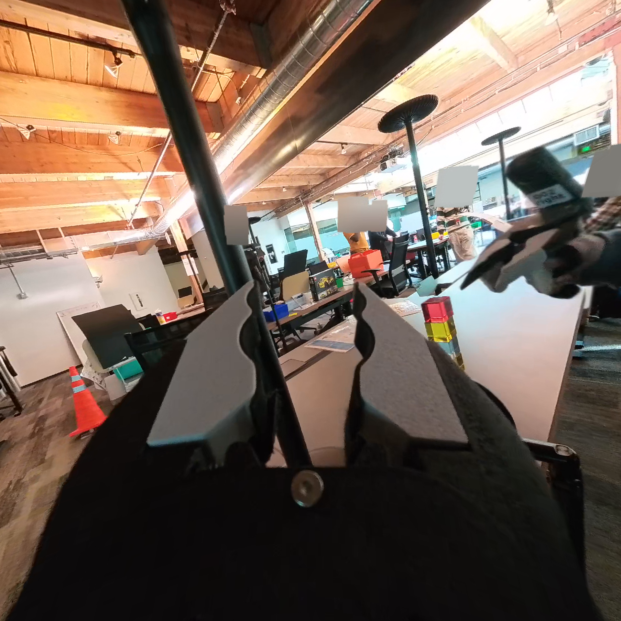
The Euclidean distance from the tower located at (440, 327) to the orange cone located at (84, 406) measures 3.72 m.
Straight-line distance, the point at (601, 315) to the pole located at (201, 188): 3.01 m.
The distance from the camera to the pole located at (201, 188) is 0.23 m.
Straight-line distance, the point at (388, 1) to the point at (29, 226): 6.64 m.
